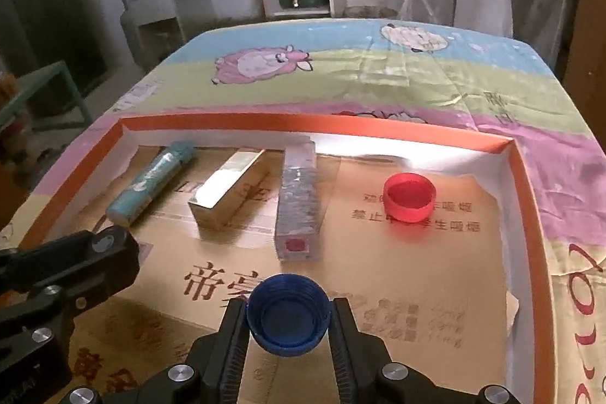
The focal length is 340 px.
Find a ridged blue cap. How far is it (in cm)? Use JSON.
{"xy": [289, 314], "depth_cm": 11.9}
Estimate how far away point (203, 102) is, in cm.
31.2
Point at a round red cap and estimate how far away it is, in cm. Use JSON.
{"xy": [409, 197], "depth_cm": 17.9}
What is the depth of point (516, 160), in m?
0.162
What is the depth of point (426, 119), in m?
0.244
